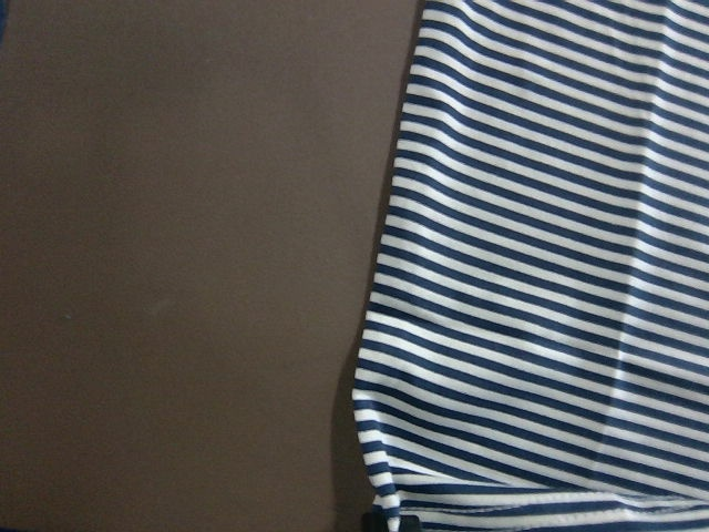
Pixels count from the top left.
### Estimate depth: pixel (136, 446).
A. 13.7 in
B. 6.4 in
B

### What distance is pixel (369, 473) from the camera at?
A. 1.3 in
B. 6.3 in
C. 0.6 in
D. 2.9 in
B

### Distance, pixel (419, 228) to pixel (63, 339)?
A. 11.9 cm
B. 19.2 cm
A

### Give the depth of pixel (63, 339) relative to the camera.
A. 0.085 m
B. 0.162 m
B

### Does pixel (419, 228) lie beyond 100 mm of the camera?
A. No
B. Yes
B

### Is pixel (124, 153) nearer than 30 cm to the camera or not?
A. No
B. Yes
B

